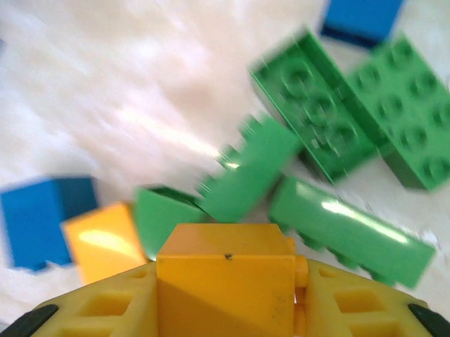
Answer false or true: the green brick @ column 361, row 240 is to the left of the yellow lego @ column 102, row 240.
false
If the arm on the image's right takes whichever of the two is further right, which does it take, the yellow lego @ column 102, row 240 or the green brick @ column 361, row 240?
the green brick
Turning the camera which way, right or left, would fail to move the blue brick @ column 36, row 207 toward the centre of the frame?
right
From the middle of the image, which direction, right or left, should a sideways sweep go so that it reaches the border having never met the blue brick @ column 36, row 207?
right
